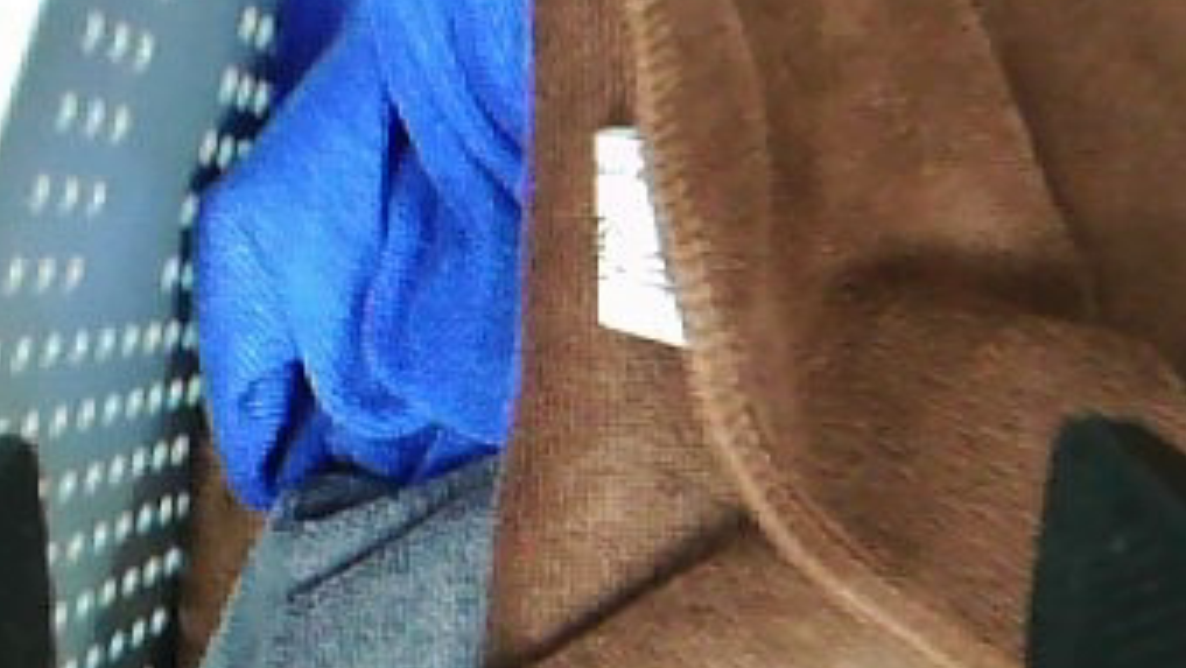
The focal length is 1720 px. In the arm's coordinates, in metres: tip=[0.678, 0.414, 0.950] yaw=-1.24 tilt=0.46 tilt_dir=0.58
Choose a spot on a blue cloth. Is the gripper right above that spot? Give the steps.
Blue cloth: at (404, 138)
Where the gripper would land: (617, 397)
Gap right in the image ≈ -0.036 m
Gap up in the image ≈ 0.037 m
Image right, in the arm's axes = (cos(yaw), sin(yaw)) = (cos(-1.24), sin(-1.24)) = (0.325, -0.946)
Image up, in the arm's axes = (-sin(yaw), cos(yaw)) = (0.946, 0.325)
Move = gap right · image right + gap up · image up = -0.036 · (0.325, -0.946) + 0.037 · (0.946, 0.325) = (0.023, 0.046) m
Target = tip + move = (0.678, 0.414) + (0.023, 0.046) = (0.701, 0.460) m
Distance to move = √(0.023² + 0.046²) = 0.051 m
Lined up (within 0.02 m)? 0.051 ≥ 0.02, so no
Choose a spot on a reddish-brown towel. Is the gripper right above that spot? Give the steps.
Reddish-brown towel: at (1103, 36)
Where the gripper would land: (617, 397)
Gap right in the image ≈ 0.070 m
Gap up in the image ≈ 0.053 m
Image right, in the arm's axes = (cos(yaw), sin(yaw)) = (cos(-1.24), sin(-1.24)) = (0.325, -0.946)
Image up, in the arm's axes = (-sin(yaw), cos(yaw)) = (0.946, 0.325)
Move = gap right · image right + gap up · image up = 0.070 · (0.325, -0.946) + 0.053 · (0.946, 0.325) = (0.073, -0.049) m
Target = tip + move = (0.678, 0.414) + (0.073, -0.049) = (0.751, 0.365) m
Distance to move = √(0.073² + (-0.049)²) = 0.088 m
Lined up (within 0.02 m)? 0.088 ≥ 0.02, so no
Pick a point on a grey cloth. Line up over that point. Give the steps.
Grey cloth: at (320, 648)
Where the gripper would land: (617, 397)
Gap right in the image ≈ -0.044 m
Gap up in the image ≈ -0.039 m
Image right, in the arm's axes = (cos(yaw), sin(yaw)) = (cos(-1.24), sin(-1.24)) = (0.325, -0.946)
Image up, in the arm's axes = (-sin(yaw), cos(yaw)) = (0.946, 0.325)
Move = gap right · image right + gap up · image up = -0.044 · (0.325, -0.946) + (-0.039) · (0.946, 0.325) = (-0.051, 0.029) m
Target = tip + move = (0.678, 0.414) + (-0.051, 0.029) = (0.627, 0.443) m
Distance to move = √((-0.051)² + 0.029²) = 0.059 m
Already lined up (within 0.02 m)? 0.059 ≥ 0.02, so no
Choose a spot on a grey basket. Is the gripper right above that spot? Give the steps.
Grey basket: at (176, 36)
Where the gripper would land: (617, 397)
Gap right in the image ≈ -0.062 m
Gap up in the image ≈ 0.049 m
Image right, in the arm's axes = (cos(yaw), sin(yaw)) = (cos(-1.24), sin(-1.24)) = (0.325, -0.946)
Image up, in the arm's axes = (-sin(yaw), cos(yaw)) = (0.946, 0.325)
Move = gap right · image right + gap up · image up = -0.062 · (0.325, -0.946) + 0.049 · (0.946, 0.325) = (0.026, 0.075) m
Target = tip + move = (0.678, 0.414) + (0.026, 0.075) = (0.704, 0.489) m
Distance to move = √(0.026² + 0.075²) = 0.079 m
Lined up (within 0.02 m)? 0.079 ≥ 0.02, so no
